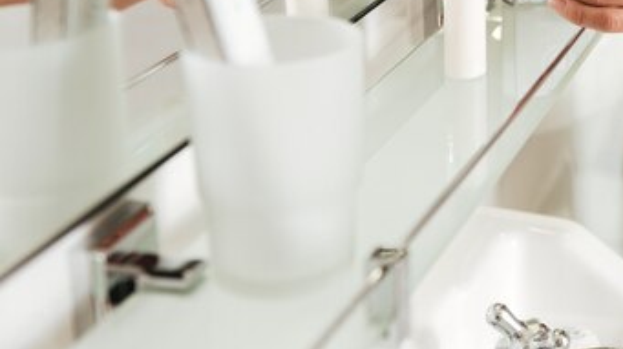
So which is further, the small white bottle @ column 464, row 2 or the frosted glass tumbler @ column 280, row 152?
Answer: Between the frosted glass tumbler @ column 280, row 152 and the small white bottle @ column 464, row 2, the one that lies farther from the camera is the small white bottle.
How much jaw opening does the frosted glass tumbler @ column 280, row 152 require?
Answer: The width across the frosted glass tumbler @ column 280, row 152 works out to 6.7 centimetres.
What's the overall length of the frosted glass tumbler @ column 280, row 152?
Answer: The longest measurement of the frosted glass tumbler @ column 280, row 152 is around 10.6 centimetres.
